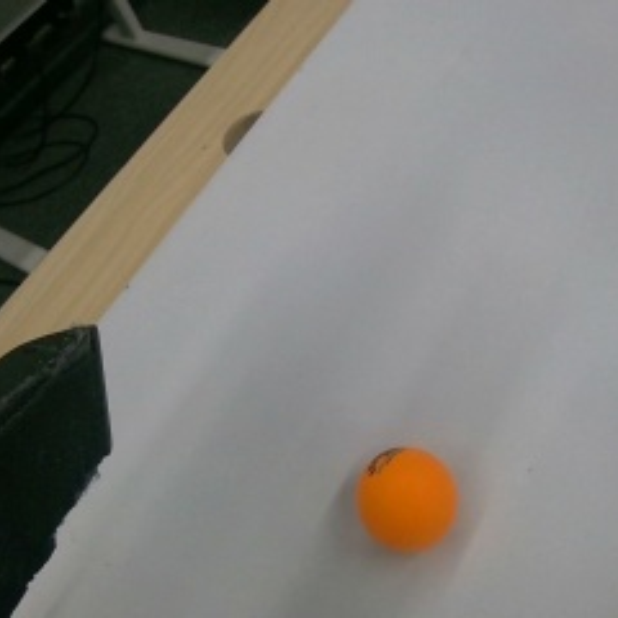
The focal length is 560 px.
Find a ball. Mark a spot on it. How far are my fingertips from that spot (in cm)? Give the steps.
Where the fingertips would meet: at (377, 346), depth ≈ 11.4 cm
Ball: at (405, 500), depth ≈ 21.1 cm
Ahead = object depth − fingertip depth = 21.1 − 11.4 = 9.7 cm
Right of the fingertips ≈ 1.9 cm
Down from the fingertips ≈ 6.5 cm
Distance = √(ahead² + right² + down²) = √(9.7² + 1.9² + 6.5²) = 11.8 cm
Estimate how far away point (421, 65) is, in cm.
37.7
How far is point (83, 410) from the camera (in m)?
0.078
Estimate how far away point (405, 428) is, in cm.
26.2
